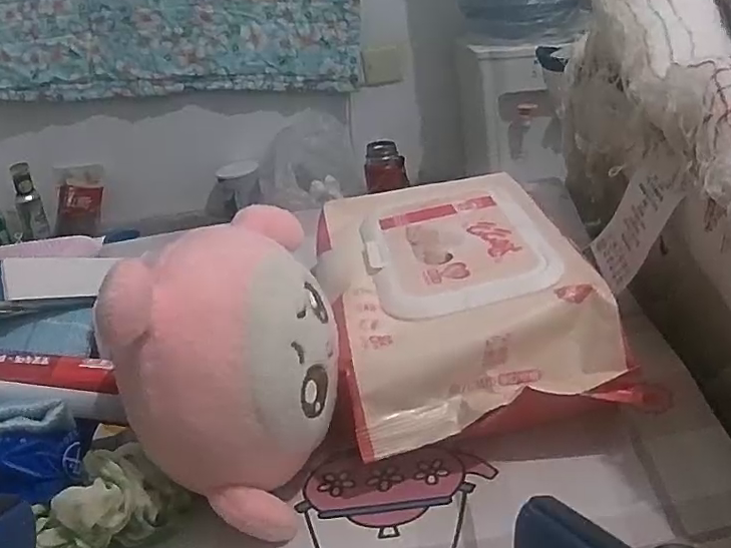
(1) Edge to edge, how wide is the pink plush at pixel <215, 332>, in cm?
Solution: About 7.8 centimeters, judging by the image.
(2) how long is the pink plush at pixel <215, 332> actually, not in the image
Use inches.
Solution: Best guess, 4.5 inches.
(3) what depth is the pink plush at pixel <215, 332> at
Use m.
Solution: Looks like 0.240 meters.
